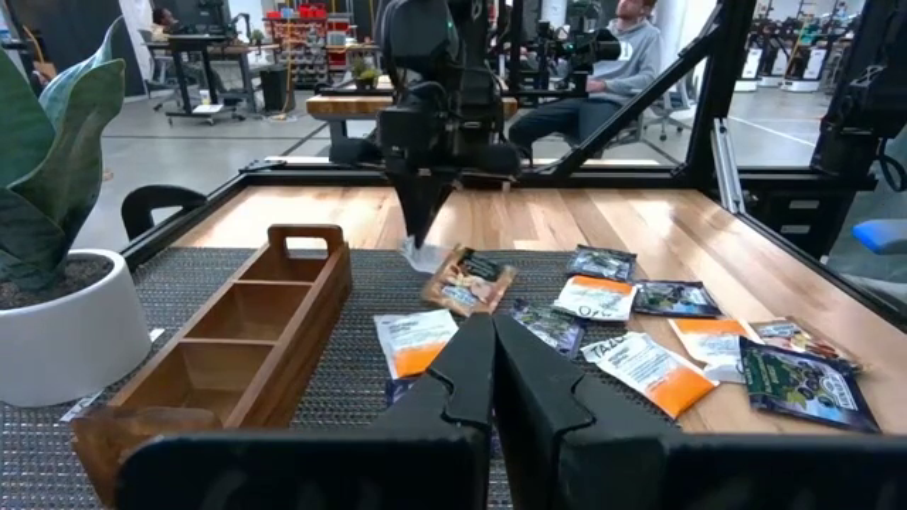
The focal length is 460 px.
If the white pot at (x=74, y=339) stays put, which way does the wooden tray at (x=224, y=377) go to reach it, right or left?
left
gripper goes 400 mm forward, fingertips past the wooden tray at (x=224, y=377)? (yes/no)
yes
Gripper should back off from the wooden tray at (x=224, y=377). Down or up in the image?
up
